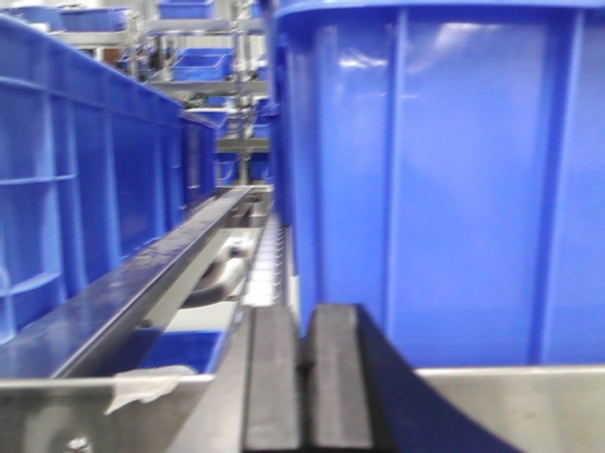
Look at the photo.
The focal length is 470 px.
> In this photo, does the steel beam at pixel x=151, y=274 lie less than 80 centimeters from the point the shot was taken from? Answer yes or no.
yes
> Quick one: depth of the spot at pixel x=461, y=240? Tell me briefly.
19.8 centimeters, roughly.
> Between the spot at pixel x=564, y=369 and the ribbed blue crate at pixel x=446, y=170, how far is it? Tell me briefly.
Looks like 9.3 centimeters.
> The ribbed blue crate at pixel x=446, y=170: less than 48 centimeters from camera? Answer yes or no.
yes
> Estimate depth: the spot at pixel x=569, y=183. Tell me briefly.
The spot at pixel x=569, y=183 sits about 19.4 centimeters away.
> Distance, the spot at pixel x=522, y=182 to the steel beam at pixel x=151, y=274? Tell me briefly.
Roughly 26.8 centimeters.
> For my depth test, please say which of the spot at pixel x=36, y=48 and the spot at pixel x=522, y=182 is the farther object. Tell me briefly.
Probably the spot at pixel x=36, y=48.
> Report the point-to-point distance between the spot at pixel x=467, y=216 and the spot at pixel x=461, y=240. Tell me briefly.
~1.1 centimeters
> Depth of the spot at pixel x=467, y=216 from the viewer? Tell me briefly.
19.6 centimeters, roughly.
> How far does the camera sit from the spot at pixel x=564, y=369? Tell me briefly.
19.0 centimeters.
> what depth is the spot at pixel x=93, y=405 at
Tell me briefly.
Estimated at 18.1 centimeters.
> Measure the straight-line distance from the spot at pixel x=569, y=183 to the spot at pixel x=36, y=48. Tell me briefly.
About 27.2 centimeters.
